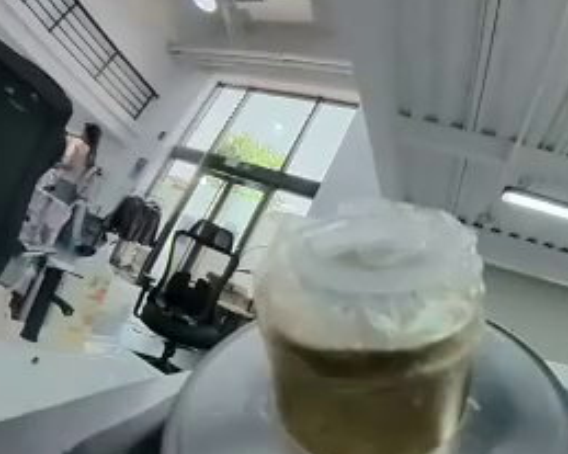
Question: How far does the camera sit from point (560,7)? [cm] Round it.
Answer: Point (560,7) sits about 107 cm away.

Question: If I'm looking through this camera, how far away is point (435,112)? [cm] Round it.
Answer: 228 cm.

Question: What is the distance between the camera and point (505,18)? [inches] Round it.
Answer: 51 in, roughly.

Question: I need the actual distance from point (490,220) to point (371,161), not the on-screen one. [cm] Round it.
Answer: 191 cm

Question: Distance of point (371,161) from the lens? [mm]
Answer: Depth: 4627 mm.

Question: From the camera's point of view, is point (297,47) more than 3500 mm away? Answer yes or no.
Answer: yes

